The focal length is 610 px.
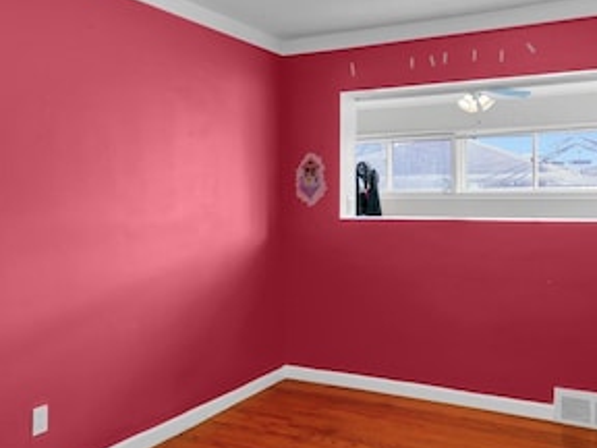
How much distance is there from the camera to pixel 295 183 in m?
4.36

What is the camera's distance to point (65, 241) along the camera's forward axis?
9.49ft

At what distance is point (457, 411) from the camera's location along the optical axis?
3698 millimetres

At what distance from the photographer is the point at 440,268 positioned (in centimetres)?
383

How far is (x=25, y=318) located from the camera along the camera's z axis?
9.01 feet

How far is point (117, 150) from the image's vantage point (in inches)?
123

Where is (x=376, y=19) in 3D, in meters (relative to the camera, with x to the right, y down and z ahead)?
(0.50, -1.29, 3.76)

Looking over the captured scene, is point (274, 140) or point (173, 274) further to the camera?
point (274, 140)

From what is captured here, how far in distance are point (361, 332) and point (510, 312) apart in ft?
3.33

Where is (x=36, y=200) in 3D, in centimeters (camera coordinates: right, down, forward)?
(-113, -11, 276)

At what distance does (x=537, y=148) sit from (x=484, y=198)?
32.6 inches

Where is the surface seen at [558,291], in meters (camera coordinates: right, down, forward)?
(1.51, 0.39, 3.46)

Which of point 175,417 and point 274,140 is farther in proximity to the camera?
point 274,140

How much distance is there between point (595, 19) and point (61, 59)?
2809 mm

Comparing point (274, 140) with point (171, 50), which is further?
point (274, 140)

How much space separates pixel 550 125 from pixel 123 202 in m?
5.09

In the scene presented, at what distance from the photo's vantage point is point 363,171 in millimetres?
5620

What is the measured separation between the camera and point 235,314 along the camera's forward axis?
3.99 metres

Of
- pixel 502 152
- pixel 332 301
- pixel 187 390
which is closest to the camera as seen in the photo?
pixel 187 390

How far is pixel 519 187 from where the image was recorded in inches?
268

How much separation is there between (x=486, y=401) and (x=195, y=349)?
1.76 metres

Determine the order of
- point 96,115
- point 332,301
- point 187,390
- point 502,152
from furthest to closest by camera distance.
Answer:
point 502,152
point 332,301
point 187,390
point 96,115

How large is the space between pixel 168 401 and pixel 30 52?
192 centimetres
